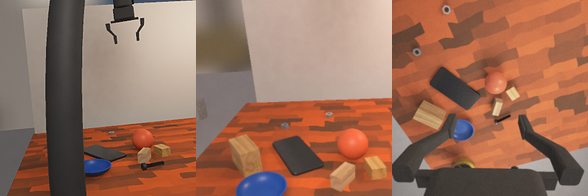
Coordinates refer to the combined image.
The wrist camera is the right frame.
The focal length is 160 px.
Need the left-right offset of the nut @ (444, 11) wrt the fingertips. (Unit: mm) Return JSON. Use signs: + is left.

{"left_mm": 114}

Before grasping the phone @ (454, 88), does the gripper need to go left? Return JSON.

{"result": true}

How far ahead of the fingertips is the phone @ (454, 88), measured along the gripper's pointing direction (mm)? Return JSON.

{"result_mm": 326}

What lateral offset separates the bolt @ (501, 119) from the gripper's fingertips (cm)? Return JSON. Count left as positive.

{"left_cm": -4.7}

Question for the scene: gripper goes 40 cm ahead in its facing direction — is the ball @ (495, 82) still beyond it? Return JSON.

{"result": false}

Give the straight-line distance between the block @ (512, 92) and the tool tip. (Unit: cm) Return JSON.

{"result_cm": 34.8}

